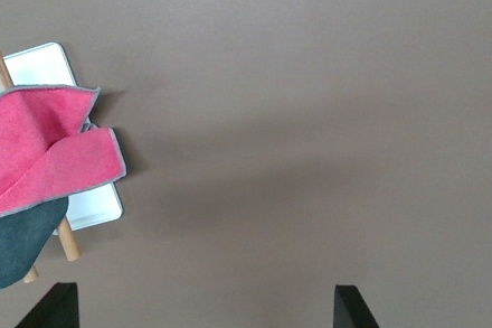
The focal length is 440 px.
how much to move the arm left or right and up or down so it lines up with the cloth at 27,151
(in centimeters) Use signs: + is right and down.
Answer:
-20.6, -1.4
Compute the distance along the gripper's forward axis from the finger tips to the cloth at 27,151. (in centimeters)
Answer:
28.3
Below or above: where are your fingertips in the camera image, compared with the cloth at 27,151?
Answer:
below
